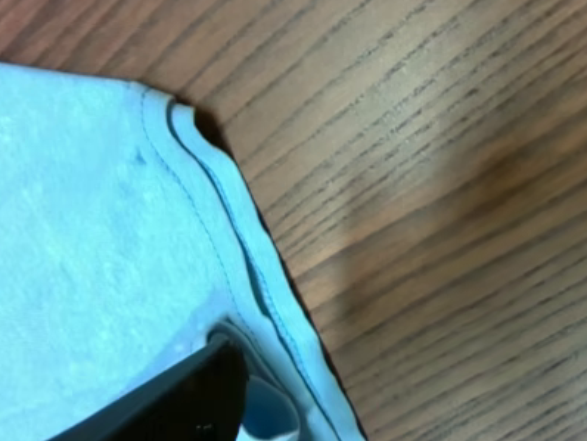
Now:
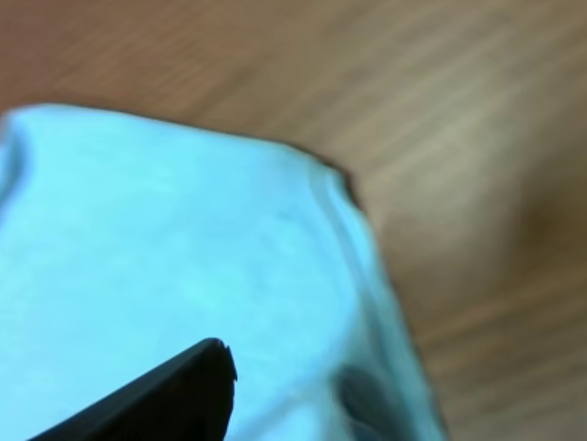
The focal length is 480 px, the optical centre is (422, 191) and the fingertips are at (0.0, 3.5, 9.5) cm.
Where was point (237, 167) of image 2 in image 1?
[80, 109]
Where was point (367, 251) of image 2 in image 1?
[239, 195]
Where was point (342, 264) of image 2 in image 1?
[210, 209]
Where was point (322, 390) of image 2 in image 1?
[207, 343]
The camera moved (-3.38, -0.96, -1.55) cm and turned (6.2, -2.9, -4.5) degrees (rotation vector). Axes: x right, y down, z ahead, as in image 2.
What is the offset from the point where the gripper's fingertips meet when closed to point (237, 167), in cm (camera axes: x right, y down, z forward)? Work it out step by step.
Same point in image 1: (80, 109)
Lens distortion: small
Corrected for the turn = (80, 109) rotated by (-6.2, 2.9, 4.5) degrees = (125, 139)
Parallax in x = 125 − 237 = -112 px
Pixels from centre = 125 − 422 = -297 px
Depth = (focal length × move right − pixels from centre × move ahead) / parallax = (480 × (-3.38) − (-297) × (-1.55)) / (-112) = (-1622.4 − 460.35) / (-112) = -2082.75 / (-112) = 18.6 cm
Right of the camera = (x − centre x) × depth / focal length = (237 − 422) × 18.6 / 480 = -7.2 cm
Down from the camera = (y − centre y) × depth / focal length = (167 − 191) × 18.6 / 480 = -0.9 cm
Offset = (right, down, depth) − fingertips = (-7.2, -0.9, 18.6) − (0.0, 3.5, 9.5) = (-7.2, -4.4, 9.1) cm
Between the fingers? no
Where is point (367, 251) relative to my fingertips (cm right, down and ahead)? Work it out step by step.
Same point in image 1: (239, 195)
Lens distortion: small
Corrected for the turn = (239, 195) rotated by (-6.2, 2.9, 4.5) degrees = (264, 233)
Parallax in x = 264 − 367 = -103 px
Pixels from centre = 264 − 422 = -158 px
Depth = (focal length × move right − pixels from centre × move ahead) / parallax = (480 × (-3.38) − (-158) × (-1.55)) / (-103) = (-1622.4 − 244.9) / (-103) = -1867.3 / (-103) = 18.1 cm
Right of the camera = (x − centre x) × depth / focal length = (367 − 422) × 18.1 / 480 = -2.1 cm
Down from the camera = (y − centre y) × depth / focal length = (251 − 191) × 18.1 / 480 = 2.3 cm
Offset = (right, down, depth) − fingertips = (-2.1, 2.3, 18.1) − (0.0, 3.5, 9.5) = (-2.1, -1.2, 8.6) cm
Between the fingers? no
